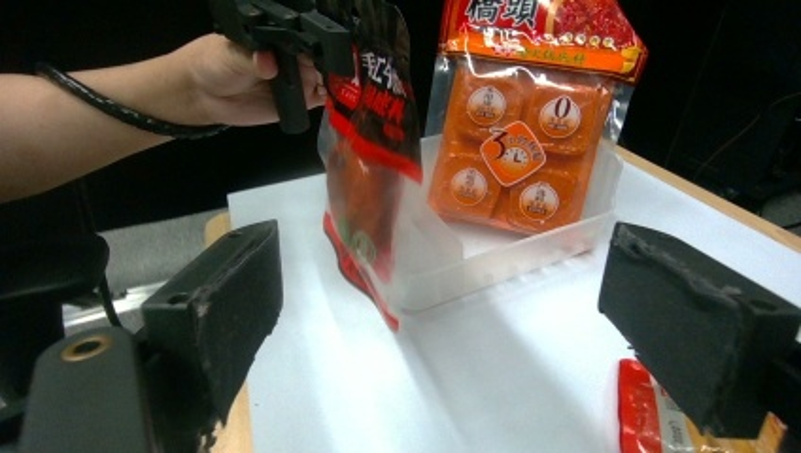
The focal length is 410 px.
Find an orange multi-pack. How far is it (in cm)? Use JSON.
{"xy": [537, 70], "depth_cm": 37.8}
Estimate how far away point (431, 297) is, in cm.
34.3
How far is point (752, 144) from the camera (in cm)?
125.6
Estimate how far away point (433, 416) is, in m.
0.279
